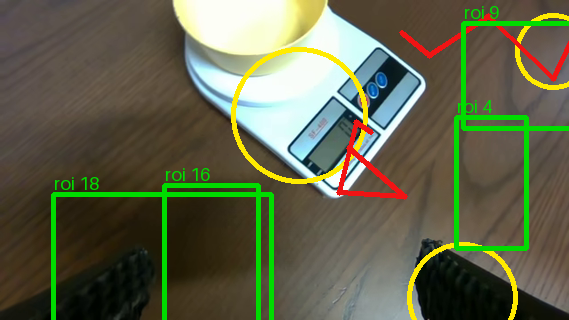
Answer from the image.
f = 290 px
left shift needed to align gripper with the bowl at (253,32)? Yes
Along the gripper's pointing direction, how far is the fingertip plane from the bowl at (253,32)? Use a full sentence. Counting only the direction the gripper points, the bowl at (253,32) is ahead of the jaw tips by 0.210 meters.
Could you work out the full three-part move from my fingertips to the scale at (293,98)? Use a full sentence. Getting the fingertips onto the scale at (293,98) requires moving 0.007 meters to the right, 0.010 meters up and 0.179 meters forward.
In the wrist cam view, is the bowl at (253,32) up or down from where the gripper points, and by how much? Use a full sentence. For the arm to point straight at the bowl at (253,32), its up/down shift in the gripper's own frame is 0.062 meters up.
